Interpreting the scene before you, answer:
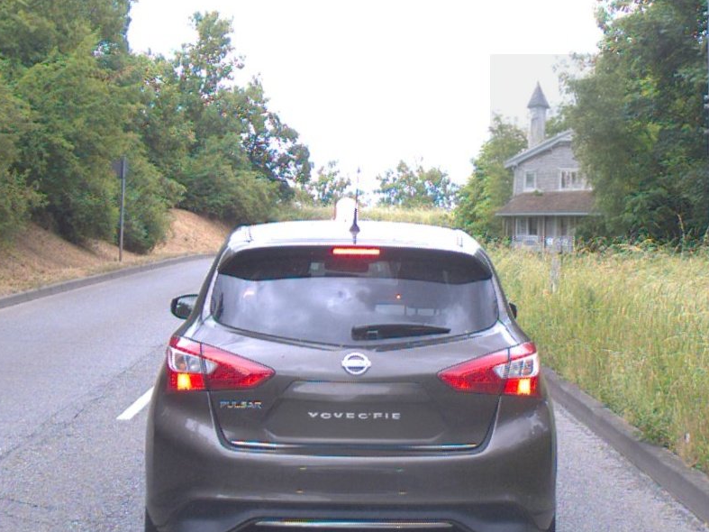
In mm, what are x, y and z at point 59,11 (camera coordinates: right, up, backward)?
(-7585, 6252, -37535)

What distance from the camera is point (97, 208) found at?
42742 mm

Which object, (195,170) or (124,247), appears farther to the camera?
(195,170)

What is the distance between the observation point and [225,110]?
7634 centimetres

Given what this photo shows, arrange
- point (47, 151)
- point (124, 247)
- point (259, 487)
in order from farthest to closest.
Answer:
1. point (124, 247)
2. point (47, 151)
3. point (259, 487)

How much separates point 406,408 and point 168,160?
54.5 m

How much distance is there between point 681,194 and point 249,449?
1226 inches

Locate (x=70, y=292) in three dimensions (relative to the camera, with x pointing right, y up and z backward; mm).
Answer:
(-5414, -485, -27992)

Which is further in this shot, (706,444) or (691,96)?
(691,96)

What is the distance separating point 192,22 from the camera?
78.2 metres

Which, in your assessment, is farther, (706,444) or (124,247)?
(124,247)

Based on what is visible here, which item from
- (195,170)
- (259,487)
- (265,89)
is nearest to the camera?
(259,487)

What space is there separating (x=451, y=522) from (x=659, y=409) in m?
4.47

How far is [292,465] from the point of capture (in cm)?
570

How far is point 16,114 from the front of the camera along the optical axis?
98.7 feet

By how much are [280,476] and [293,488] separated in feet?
0.21

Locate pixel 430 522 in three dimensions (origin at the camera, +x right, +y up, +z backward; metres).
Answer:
(0.30, -0.95, -5.70)

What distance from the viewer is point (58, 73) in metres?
34.6

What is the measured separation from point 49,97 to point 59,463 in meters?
25.0

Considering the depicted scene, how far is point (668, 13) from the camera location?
32179 mm

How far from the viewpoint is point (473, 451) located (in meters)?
5.79

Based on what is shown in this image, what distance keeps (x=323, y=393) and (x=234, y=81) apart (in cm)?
7415

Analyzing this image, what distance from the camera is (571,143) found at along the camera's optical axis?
2214 cm
